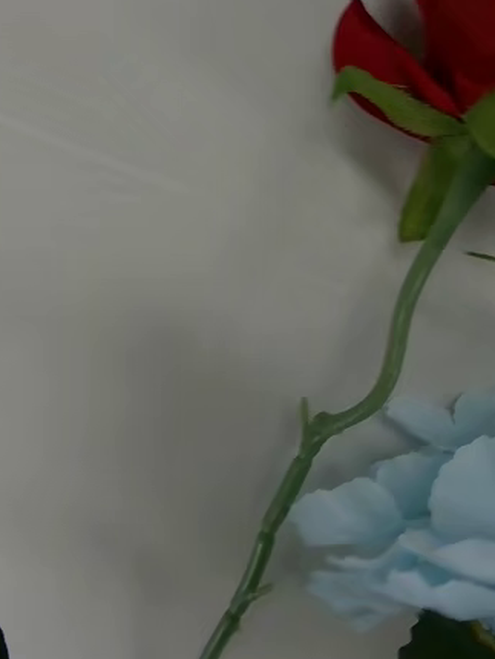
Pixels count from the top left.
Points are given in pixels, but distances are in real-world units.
- distance between the point at [192, 298] and the point at [268, 624]: 5.1 inches
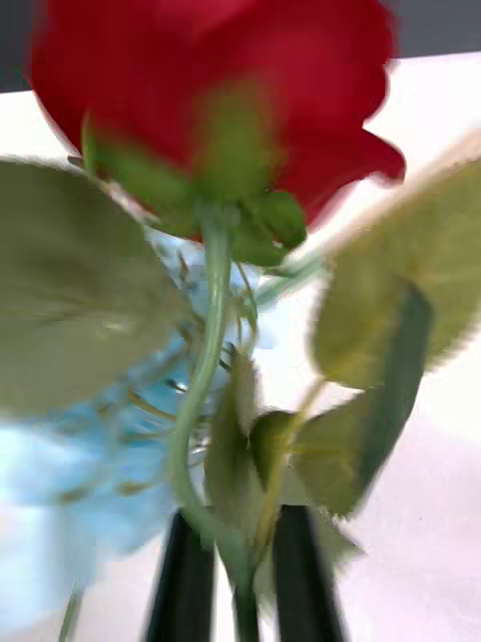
- distance between the point at [299, 343] and the point at [47, 596]: 11.1 inches
